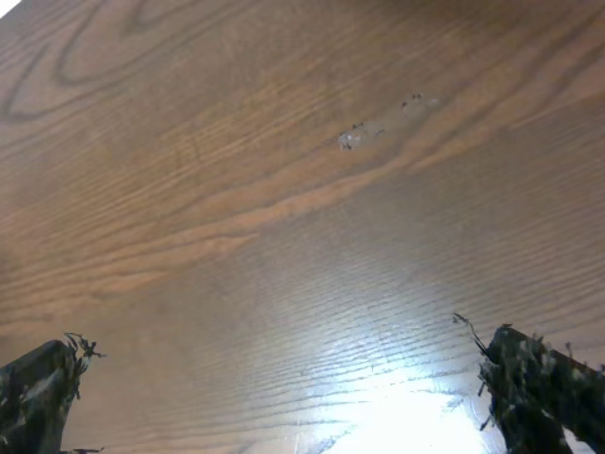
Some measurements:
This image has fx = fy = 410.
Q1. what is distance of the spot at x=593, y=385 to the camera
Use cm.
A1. 6.9 cm

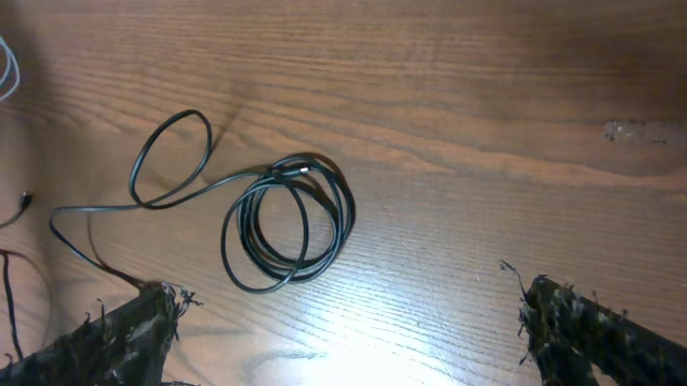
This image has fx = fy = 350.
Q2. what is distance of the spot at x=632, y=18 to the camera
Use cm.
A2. 24.4 cm

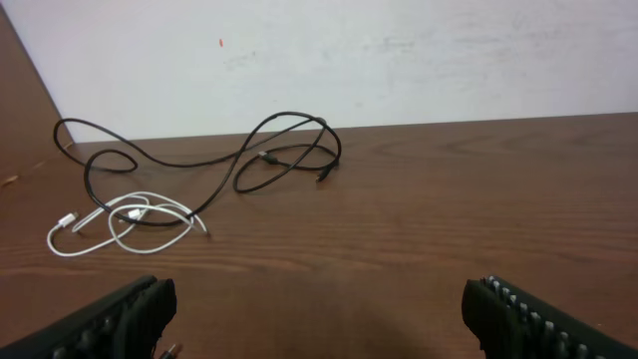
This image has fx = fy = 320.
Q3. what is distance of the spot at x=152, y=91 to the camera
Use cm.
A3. 60.3 cm

